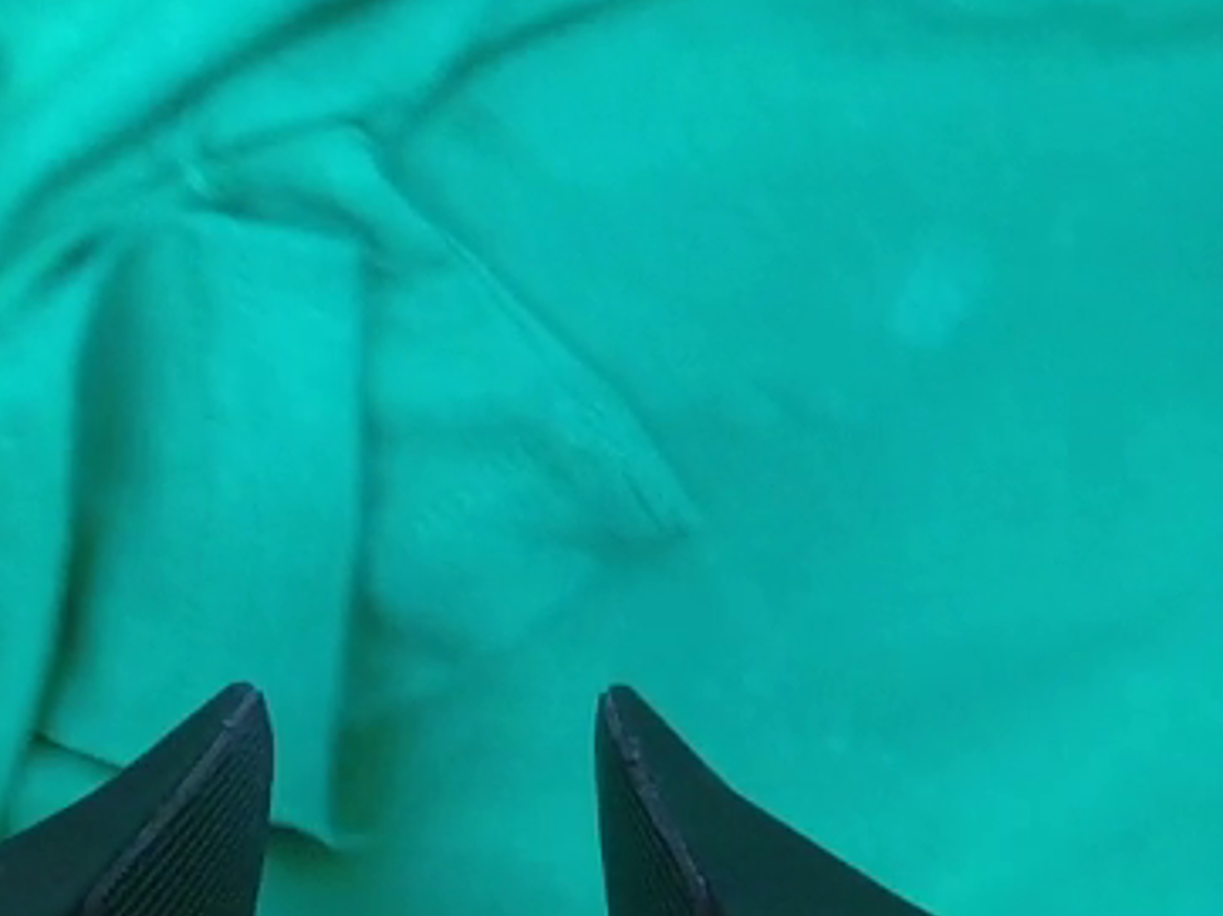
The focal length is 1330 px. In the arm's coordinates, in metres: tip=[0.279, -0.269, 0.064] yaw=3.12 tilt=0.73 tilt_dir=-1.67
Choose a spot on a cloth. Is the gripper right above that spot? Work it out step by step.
Cloth: at (866, 241)
Where the gripper would land: (418, 637)
Gap right in the picture ≈ 0.065 m
Gap up in the picture ≈ 0.056 m
Picture right, in the arm's axes = (cos(yaw), sin(yaw)) = (cos(3.12), sin(3.12)) = (-1.000, 0.022)
Picture up, in the arm's axes = (-sin(yaw), cos(yaw)) = (-0.022, -1.000)
Move = gap right × picture right + gap up × picture up = 0.065 × (-1.000, 0.022) + 0.056 × (-0.022, -1.000) = (-0.066, -0.055) m
Goal = tip + move = (0.279, -0.269) + (-0.066, -0.055) = (0.213, -0.324) m
Length of the move = √((-0.066)² + (-0.055)²) = 0.086 m
Lined up (within 0.02 m)? 0.086 ≥ 0.02, so no
